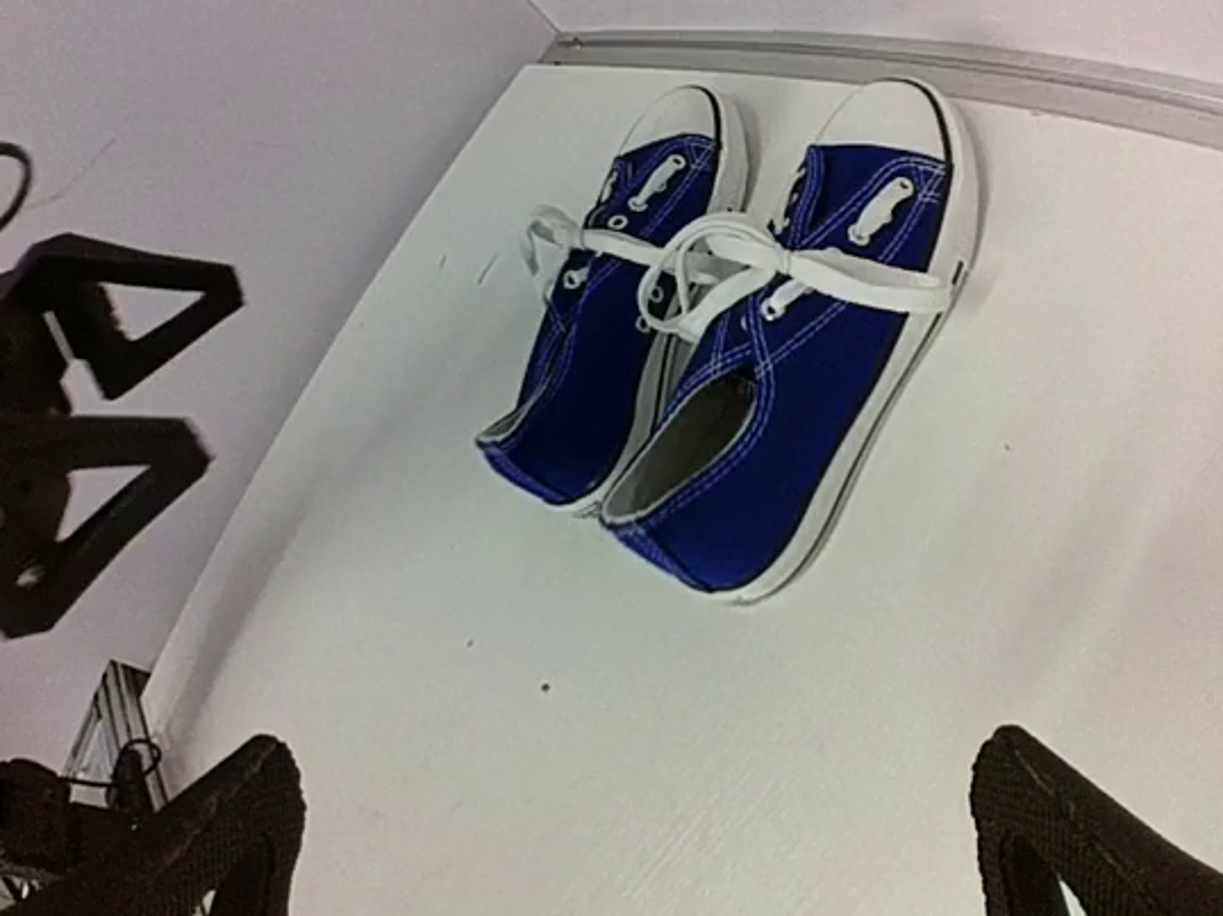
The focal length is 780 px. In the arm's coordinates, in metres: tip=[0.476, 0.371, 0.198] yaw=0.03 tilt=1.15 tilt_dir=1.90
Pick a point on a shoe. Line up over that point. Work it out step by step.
Shoe: pixel (824, 312)
Going straight down, the gripper lands at: (960, 800)
Gap right in the picture: about -0.008 m
Gap up in the picture: about 0.176 m
Picture right, in the arm's axes = (cos(yaw), sin(yaw)) = (cos(0.03), sin(0.03)) = (1.000, 0.030)
Picture up, in the arm's axes = (-sin(yaw), cos(yaw)) = (-0.030, 1.000)
Move = gap right * picture right + gap up * picture up = -0.008 * (1.000, 0.030) + 0.176 * (-0.030, 1.000) = (-0.013, 0.176) m
Goal = tip + move = (0.476, 0.371) + (-0.013, 0.176) = (0.463, 0.547) m
Distance to move = sqrt((-0.013)^2 + 0.176^2) = 0.176 m
Lined up before the move (within 0.02 m)? 0.176 >= 0.02, so no
